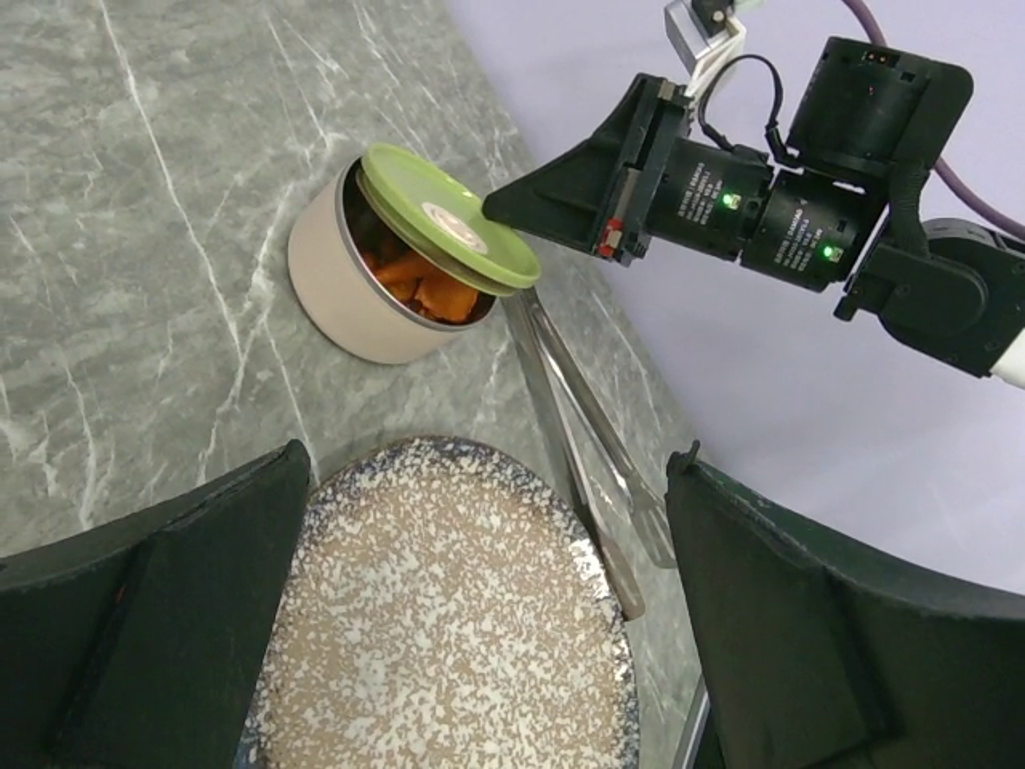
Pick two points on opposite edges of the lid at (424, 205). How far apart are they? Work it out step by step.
Actual size ≈ 11.1 cm
Edges: (362, 157), (528, 286)
Size in the image = sqrt((528 - 362)^2 + (286 - 157)^2) = 210 px
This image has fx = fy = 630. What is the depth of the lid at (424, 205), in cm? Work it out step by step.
Depth = focal length * actual size / size in the image = 630 * 11.1 / 210 = 33.3 cm
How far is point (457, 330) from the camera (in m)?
0.35
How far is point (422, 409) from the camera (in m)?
0.40
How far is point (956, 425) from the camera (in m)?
0.60
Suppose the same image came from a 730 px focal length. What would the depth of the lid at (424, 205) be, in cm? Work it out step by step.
Depth = focal length * actual size / size in the image = 730 * 11.1 / 210 = 38.6 cm
